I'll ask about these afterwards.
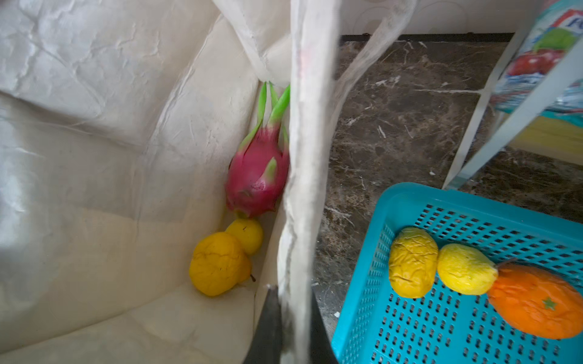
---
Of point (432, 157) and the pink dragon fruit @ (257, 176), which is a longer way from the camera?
The more distant is point (432, 157).
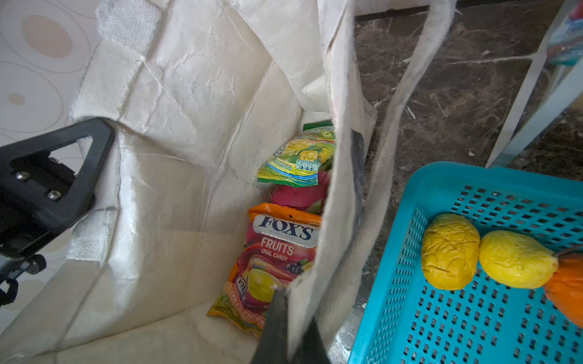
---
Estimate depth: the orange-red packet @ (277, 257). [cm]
It's 25.3 cm away.
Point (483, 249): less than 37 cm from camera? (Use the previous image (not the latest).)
yes
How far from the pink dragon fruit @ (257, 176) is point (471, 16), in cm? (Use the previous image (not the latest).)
46.7 cm
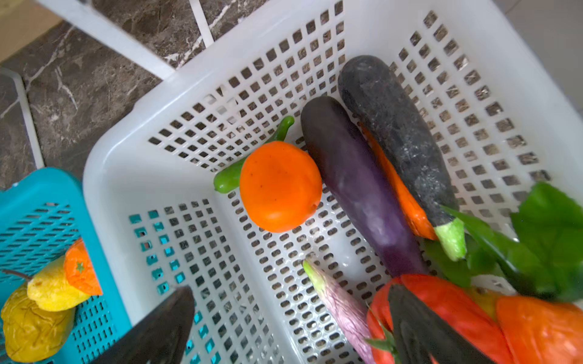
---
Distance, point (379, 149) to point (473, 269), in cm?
The distance is about 10.5 cm.
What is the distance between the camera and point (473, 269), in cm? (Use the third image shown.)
Somewhere near 14.5 cm.
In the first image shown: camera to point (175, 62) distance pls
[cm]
18.8 cm.
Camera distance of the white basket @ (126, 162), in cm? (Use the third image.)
Approximately 15.0 cm.
